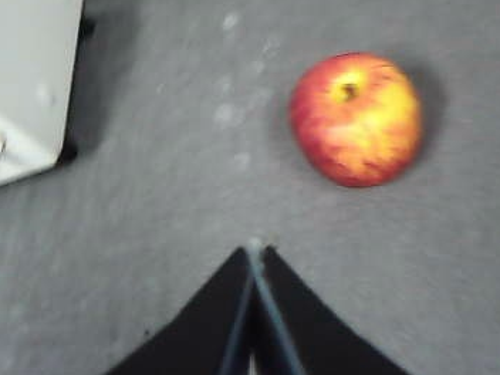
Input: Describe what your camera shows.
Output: A piece of red and yellow fruit rests on a grey surface, with the corner of a white object at the upper left and dark gripper parts at the bottom.
Input: Give me the range from the camera to the apple at <355, 117>.
Output: 35.2 cm
Input: Please work out how wide the apple at <355, 117> is.
Output: 7.4 cm
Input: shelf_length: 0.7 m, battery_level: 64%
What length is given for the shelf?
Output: 0.7 m
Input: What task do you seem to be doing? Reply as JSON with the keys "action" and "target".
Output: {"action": "reach to pick up", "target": "apple"}
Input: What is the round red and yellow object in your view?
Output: An apple
